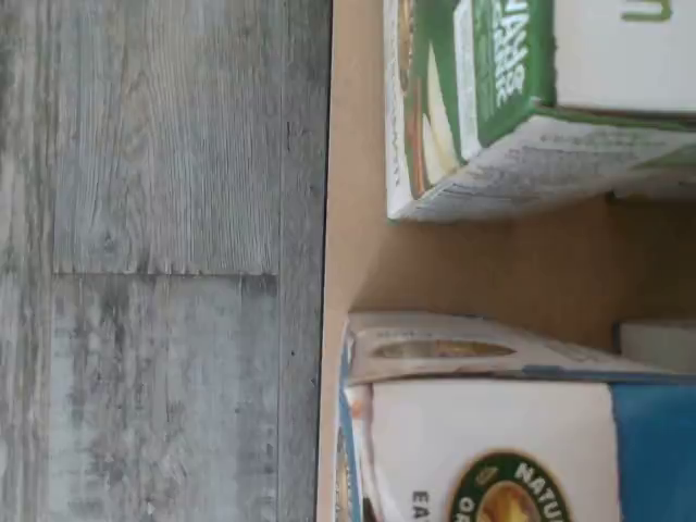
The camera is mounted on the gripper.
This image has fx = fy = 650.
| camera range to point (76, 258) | 15.3 inches. |
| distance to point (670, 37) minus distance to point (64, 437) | -10.4 inches. |
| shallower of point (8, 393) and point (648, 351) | Point (648, 351). |
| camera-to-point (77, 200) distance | 15.3 inches. |
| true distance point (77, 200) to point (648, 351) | 12.5 inches. |
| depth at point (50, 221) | 15.3 inches. |
